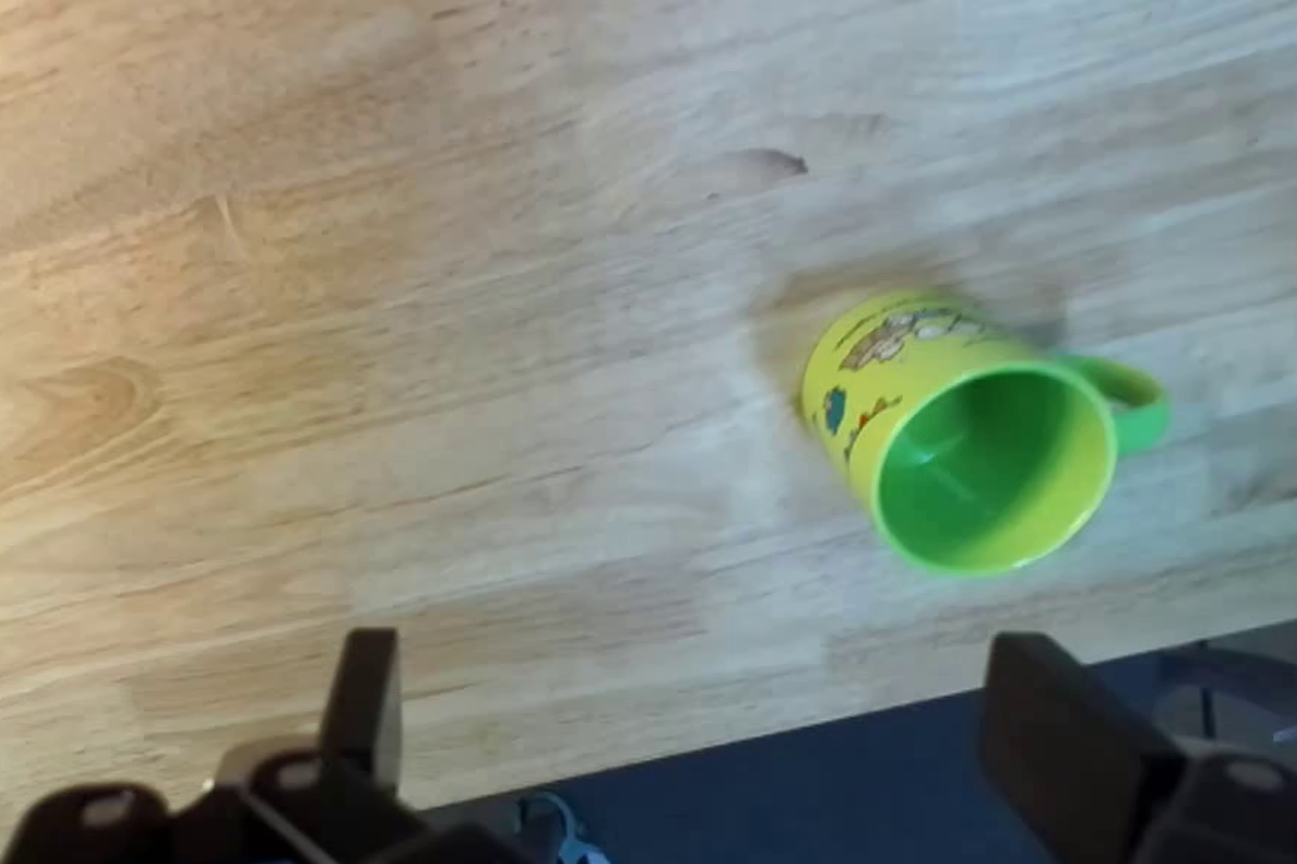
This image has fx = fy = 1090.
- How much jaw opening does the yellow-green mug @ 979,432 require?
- 12.0 centimetres
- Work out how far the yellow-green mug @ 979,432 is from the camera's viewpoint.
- 45.8 centimetres
